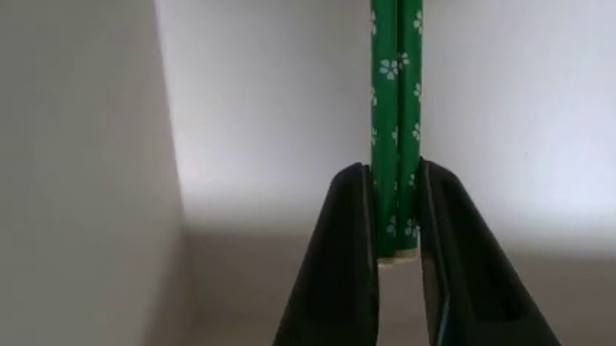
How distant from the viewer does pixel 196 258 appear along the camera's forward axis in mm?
264

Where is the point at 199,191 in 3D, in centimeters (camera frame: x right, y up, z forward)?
(-5.4, -1.0, 24.4)

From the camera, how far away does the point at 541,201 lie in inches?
8.35

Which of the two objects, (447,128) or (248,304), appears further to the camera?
(248,304)

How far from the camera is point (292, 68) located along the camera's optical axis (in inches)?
8.12

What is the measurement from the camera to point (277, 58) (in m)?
0.20

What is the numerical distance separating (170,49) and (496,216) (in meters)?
0.17

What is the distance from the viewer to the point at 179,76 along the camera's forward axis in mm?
214

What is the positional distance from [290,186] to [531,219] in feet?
0.39

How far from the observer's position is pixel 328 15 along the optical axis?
192 millimetres

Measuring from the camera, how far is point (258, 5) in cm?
19.5

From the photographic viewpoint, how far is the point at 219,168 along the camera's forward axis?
236 millimetres

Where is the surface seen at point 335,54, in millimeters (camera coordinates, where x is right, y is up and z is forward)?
(12, 50, 199)

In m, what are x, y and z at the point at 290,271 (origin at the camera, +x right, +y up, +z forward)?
(-0.009, -0.055, 0.264)

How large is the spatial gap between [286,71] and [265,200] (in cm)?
6.9

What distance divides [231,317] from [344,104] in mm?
139

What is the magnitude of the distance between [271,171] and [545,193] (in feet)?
0.43

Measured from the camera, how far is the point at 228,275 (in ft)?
0.88

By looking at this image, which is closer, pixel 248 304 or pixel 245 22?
pixel 245 22

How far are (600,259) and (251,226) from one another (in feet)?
0.59
